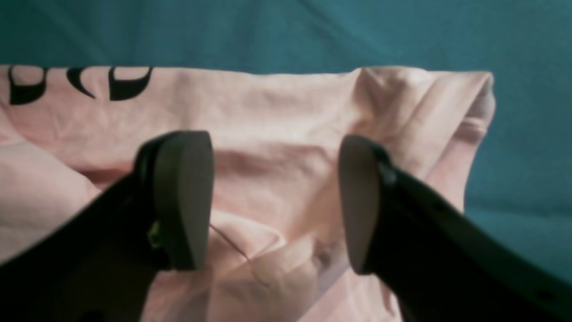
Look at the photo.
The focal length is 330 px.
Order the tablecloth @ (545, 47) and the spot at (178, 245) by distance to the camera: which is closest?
That's the spot at (178, 245).

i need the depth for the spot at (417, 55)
I'd estimate 21.2 centimeters.

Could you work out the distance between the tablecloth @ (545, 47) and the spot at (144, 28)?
Looks like 26.2 centimeters.

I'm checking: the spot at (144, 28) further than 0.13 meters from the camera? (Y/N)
Y

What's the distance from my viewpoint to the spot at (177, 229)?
The camera is 8.3 centimeters from the spot at (177, 229).

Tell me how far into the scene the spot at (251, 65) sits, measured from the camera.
I'd say 21.4 centimeters.

